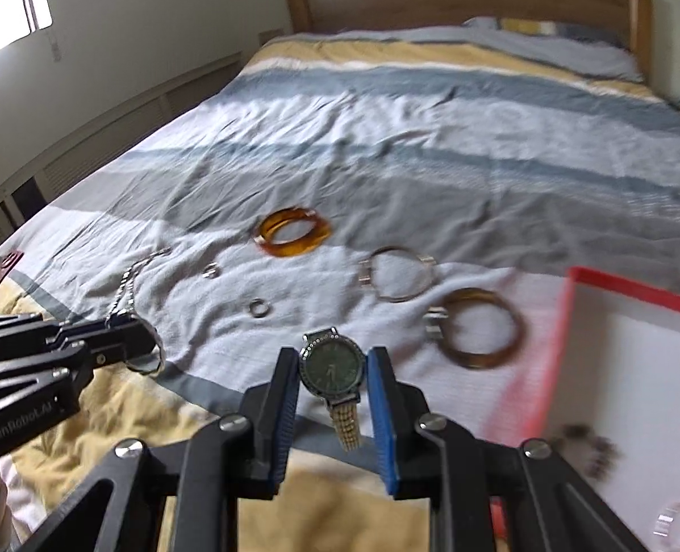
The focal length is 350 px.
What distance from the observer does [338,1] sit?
1353 millimetres

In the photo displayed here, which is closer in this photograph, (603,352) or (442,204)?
(603,352)

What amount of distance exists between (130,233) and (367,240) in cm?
35.2

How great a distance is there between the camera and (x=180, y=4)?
1285 millimetres

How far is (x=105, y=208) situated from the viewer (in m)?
0.541

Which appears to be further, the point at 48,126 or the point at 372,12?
the point at 372,12

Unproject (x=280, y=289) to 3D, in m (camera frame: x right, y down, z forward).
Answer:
(-0.056, 0.013, 0.323)

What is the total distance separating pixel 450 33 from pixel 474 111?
30.29 inches

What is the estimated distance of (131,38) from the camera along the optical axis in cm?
113.2

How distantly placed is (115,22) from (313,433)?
1.787 m

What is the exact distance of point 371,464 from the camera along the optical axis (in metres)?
0.196

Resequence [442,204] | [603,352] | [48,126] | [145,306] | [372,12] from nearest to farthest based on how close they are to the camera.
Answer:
[603,352], [145,306], [442,204], [48,126], [372,12]

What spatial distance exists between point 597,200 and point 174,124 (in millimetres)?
1045

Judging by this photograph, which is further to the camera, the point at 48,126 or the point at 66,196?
the point at 48,126

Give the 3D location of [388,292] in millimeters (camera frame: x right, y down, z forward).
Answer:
(42, 14, 304)

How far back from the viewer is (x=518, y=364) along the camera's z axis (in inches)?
9.00

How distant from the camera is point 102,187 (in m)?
0.625

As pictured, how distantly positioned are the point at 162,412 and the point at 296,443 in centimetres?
11.6

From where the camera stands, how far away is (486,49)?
3.251 feet

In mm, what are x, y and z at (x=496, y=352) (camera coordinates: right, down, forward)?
(118, 58, 240)

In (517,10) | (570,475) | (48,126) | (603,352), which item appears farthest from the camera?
(517,10)

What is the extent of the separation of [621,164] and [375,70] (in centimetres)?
83.7

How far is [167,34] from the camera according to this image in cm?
130.0
